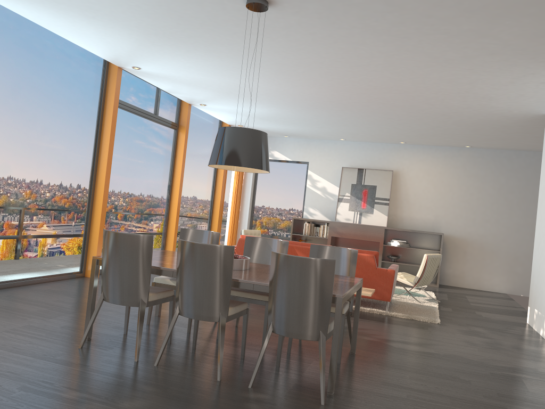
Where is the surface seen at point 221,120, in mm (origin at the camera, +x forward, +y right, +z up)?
(10491, -1142, 1784)

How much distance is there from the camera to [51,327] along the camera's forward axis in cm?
427

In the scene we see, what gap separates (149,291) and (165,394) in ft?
3.07

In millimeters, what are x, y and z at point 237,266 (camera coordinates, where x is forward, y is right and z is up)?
(4108, -308, -576)

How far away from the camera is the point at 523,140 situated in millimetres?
9223

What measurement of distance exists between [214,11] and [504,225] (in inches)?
332

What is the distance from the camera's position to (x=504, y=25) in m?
4.28

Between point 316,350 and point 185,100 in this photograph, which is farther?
point 185,100

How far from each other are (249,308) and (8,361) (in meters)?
3.10

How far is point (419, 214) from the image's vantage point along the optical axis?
10.9m

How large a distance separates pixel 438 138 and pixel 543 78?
443 centimetres

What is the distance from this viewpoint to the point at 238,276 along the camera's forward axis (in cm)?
376

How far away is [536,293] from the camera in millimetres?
6674

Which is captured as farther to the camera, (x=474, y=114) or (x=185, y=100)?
(x=185, y=100)

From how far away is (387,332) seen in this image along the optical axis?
5.46 meters

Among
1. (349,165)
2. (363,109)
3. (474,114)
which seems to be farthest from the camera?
(349,165)

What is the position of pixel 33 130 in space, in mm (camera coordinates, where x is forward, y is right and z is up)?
(5878, -2973, 873)

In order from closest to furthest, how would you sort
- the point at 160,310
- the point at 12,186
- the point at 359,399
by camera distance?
the point at 359,399 → the point at 160,310 → the point at 12,186

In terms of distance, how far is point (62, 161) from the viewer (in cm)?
638

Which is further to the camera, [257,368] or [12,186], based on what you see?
[12,186]

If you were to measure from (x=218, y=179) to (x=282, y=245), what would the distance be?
6321 mm

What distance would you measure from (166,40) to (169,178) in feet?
12.4

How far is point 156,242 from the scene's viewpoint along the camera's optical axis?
8.82 metres
